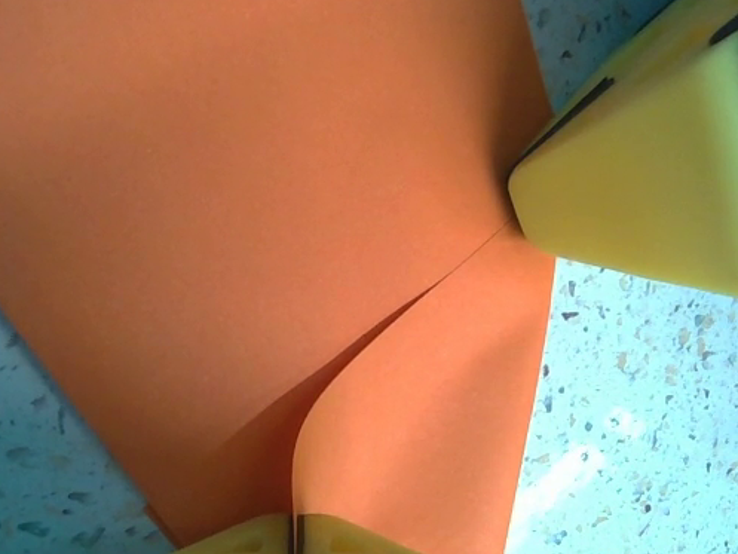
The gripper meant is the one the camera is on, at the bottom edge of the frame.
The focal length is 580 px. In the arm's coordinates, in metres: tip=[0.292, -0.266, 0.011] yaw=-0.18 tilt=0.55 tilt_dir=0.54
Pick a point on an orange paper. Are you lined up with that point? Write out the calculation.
Orange paper: pixel (205, 181)
Where the gripper would land: (291, 539)
Offset right in the image ≈ -0.014 m
Offset up in the image ≈ 0.057 m
Image right, in the arm's axes = (cos(yaw), sin(yaw)) = (cos(-0.18), sin(-0.18)) = (0.984, -0.179)
Image up, in the arm's axes = (-sin(yaw), cos(yaw)) = (0.179, 0.984)
Move = offset right × image right + offset up × image up = -0.014 × (0.984, -0.179) + 0.057 × (0.179, 0.984) = (-0.004, 0.059) m
Goal = tip + move = (0.292, -0.266) + (-0.004, 0.059) = (0.288, -0.207) m
Distance to move = √((-0.004)² + 0.059²) = 0.059 m
Lined up (within 0.02 m)? 0.059 ≥ 0.02, so no
